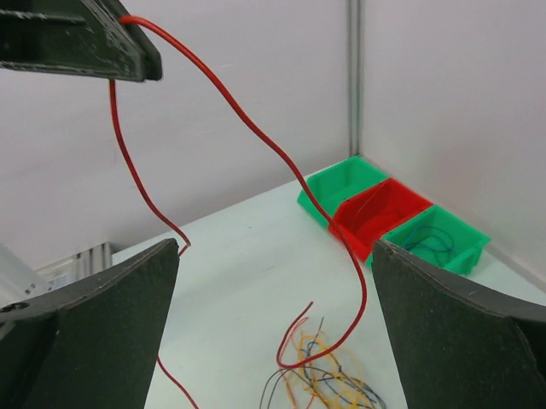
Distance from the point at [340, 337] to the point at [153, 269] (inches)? Somewhere around 19.8 inches.
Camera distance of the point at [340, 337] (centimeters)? Close to 55.7 centimeters.
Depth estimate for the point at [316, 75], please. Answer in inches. 32.3 inches.
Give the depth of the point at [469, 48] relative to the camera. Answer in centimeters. Estimated at 55.3 centimeters.
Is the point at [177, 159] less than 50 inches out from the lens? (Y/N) Y.
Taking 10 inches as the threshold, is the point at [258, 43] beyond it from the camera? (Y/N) Y.
